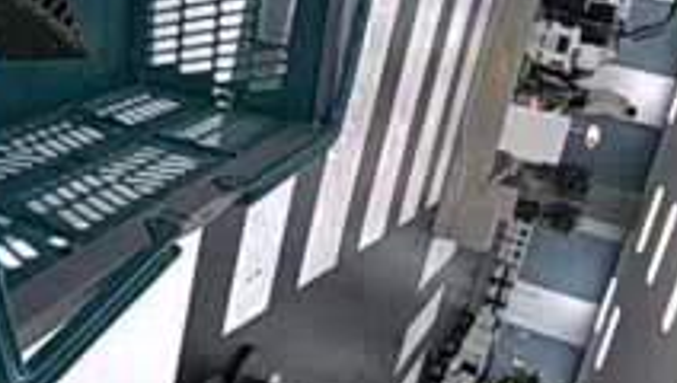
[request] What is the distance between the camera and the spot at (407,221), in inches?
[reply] 212.2 inches
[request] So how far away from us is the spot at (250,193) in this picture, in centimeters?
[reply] 36.3 centimeters
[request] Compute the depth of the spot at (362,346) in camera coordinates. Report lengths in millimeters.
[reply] 5168 millimeters
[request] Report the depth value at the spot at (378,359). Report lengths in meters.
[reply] 5.978 meters
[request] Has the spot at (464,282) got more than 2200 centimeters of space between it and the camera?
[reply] No
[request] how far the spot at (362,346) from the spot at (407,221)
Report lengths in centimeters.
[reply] 101.7 centimeters
